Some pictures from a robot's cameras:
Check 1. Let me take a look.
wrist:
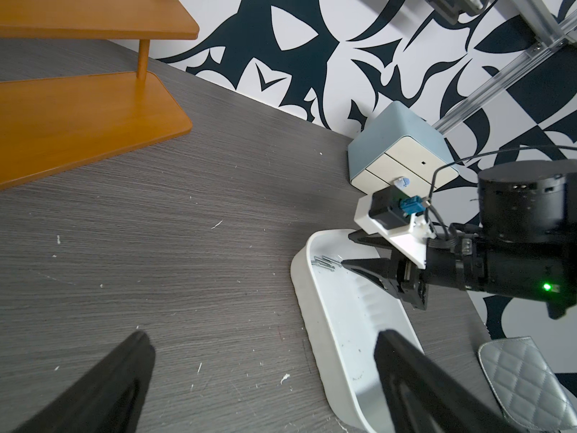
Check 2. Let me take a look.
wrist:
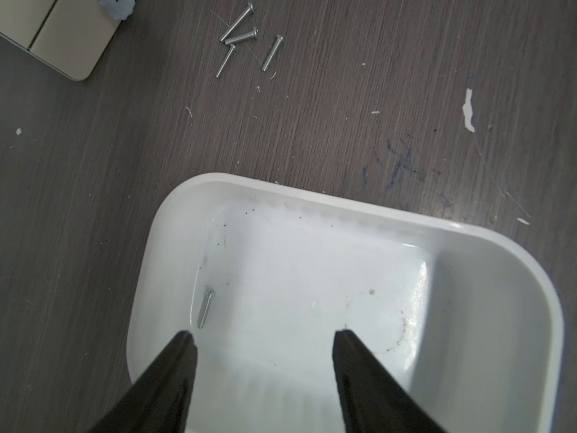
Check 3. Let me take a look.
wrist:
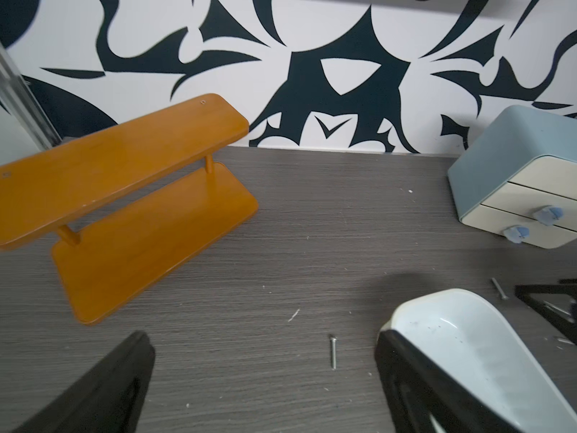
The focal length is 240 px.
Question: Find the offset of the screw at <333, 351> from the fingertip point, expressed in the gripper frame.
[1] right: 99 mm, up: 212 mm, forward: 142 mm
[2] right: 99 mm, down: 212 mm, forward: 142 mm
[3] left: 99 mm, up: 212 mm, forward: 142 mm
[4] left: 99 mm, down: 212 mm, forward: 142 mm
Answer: [2] right: 99 mm, down: 212 mm, forward: 142 mm

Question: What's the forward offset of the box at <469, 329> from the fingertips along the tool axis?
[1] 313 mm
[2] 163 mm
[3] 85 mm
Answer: [2] 163 mm

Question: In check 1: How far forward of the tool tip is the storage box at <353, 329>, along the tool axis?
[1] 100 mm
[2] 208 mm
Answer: [2] 208 mm

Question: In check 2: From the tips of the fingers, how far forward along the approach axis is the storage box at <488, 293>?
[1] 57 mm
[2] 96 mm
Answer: [1] 57 mm

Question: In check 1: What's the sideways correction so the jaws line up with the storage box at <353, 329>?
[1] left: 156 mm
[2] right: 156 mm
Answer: [2] right: 156 mm

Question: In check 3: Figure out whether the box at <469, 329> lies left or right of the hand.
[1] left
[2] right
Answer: [2] right

